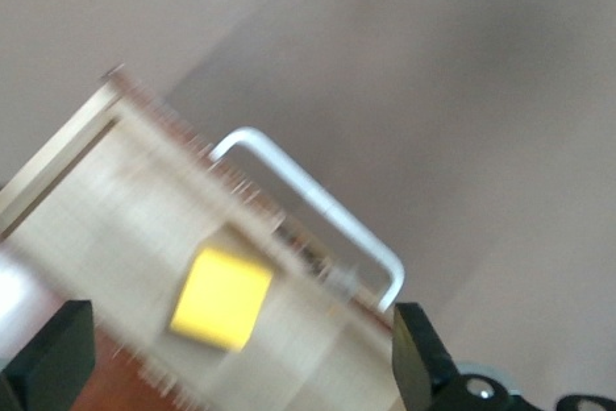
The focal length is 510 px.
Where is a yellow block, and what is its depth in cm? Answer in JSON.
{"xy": [225, 289], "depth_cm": 32.4}
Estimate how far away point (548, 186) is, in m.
0.552
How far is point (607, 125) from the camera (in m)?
0.566
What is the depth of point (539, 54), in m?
0.558
